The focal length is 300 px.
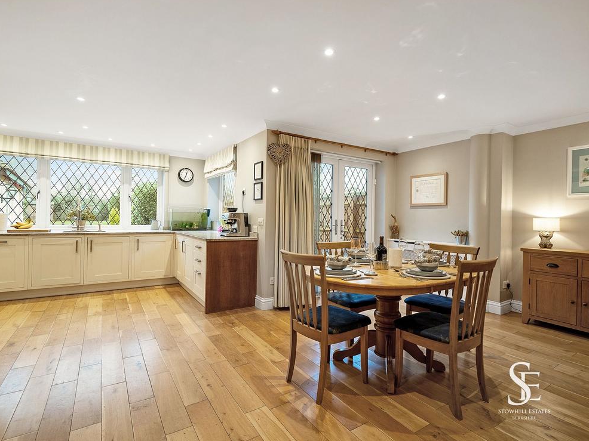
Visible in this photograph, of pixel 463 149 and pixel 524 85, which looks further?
pixel 463 149

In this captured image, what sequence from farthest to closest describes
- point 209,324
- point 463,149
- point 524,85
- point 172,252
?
1. point 172,252
2. point 463,149
3. point 209,324
4. point 524,85

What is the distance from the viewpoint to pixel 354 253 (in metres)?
2.67

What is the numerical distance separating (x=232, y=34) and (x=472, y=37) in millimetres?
1585

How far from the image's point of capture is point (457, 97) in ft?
9.76

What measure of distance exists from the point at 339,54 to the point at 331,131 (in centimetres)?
197

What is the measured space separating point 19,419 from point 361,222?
14.4 feet

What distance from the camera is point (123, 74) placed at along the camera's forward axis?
2.60 m

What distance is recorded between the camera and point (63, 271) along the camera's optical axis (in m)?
4.32

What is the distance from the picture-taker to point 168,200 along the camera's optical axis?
5654mm

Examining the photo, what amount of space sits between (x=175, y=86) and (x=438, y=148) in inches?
148

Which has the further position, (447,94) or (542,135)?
(542,135)

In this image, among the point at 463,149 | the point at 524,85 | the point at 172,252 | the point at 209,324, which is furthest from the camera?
the point at 172,252

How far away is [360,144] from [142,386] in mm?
4048

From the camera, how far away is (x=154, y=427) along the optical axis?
1.68 m

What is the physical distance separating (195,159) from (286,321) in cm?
387

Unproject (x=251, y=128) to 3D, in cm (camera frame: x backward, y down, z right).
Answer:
(-401, -122, -56)

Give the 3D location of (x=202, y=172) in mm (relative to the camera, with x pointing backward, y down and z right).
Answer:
(-6009, -954, -1821)

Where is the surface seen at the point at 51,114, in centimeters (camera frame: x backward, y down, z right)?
(-364, -126, -291)

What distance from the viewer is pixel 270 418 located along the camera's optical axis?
1.77 m

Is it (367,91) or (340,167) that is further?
(340,167)

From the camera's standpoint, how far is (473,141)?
4069 millimetres

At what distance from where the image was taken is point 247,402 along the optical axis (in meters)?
1.93
